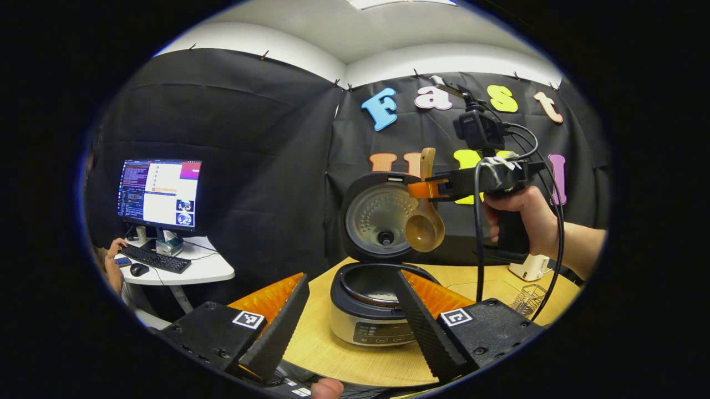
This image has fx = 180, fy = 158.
Q: Does the gap between the lens and the rice cooker at column 368, row 330 exceed 45 centimetres? Yes or no?
A: No
Q: The spot at column 310, row 333 vs the spot at column 433, row 294: is the first one nearer the camera? Yes or no?
A: No
Q: Please tell me the depth of the spot at column 384, row 69 as seen from the camera.
A: 110.9 centimetres
Q: what is distance of the spot at column 370, row 158 to the camera
A: 101.0 centimetres
Q: If you measured from the camera, would the spot at column 257, row 307 or the spot at column 252, row 96 be closer?
A: The spot at column 257, row 307
